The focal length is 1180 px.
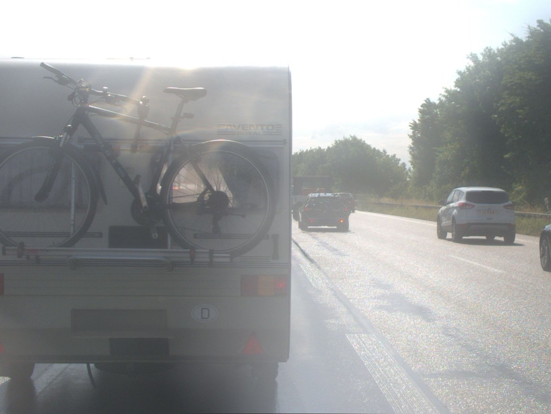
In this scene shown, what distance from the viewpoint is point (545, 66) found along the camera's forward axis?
1968 inches

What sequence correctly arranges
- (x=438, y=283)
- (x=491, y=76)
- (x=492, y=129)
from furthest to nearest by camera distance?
(x=492, y=129) > (x=491, y=76) > (x=438, y=283)

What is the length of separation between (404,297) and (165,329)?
9.27 m

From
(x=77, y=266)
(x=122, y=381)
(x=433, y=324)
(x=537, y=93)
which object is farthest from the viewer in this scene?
(x=537, y=93)

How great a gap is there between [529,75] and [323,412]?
150ft

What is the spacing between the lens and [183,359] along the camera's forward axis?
24.5 ft

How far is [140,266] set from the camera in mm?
6910

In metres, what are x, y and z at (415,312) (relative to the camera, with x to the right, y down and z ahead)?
(1.73, 1.29, 14.55)

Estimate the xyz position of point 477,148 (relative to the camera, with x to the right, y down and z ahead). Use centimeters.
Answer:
(1314, -376, 7694)

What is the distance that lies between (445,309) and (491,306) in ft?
2.90

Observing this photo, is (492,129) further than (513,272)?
Yes

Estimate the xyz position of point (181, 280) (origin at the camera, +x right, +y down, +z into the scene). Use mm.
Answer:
(-583, 450, 7308)

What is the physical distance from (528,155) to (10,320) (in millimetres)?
56323

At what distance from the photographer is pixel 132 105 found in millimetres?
7072

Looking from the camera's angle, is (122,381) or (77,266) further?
(122,381)

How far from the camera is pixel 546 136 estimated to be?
55426mm

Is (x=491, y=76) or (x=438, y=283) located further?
(x=491, y=76)

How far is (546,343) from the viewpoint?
1187 centimetres

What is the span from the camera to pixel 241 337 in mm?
7382

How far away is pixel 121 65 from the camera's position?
25.4ft

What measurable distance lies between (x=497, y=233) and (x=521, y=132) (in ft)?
82.2

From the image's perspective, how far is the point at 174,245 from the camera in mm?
7114

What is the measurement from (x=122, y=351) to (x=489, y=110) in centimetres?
6160
